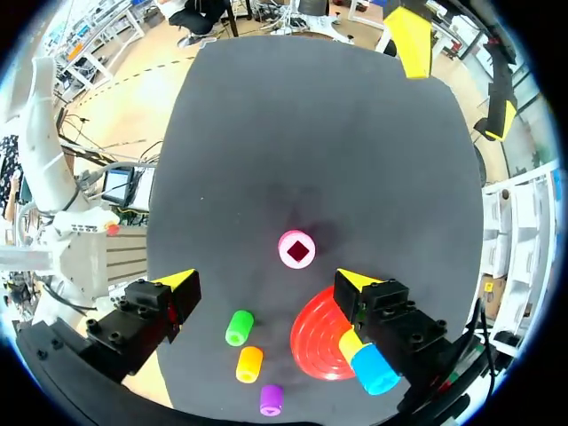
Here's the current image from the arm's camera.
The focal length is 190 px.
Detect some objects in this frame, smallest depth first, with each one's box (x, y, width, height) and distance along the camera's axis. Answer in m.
- pink cup: [278, 230, 38, 39], 0.179 m
- red plate: [290, 286, 65, 95], 0.190 m
- green cup: [225, 310, 29, 36], 0.190 m

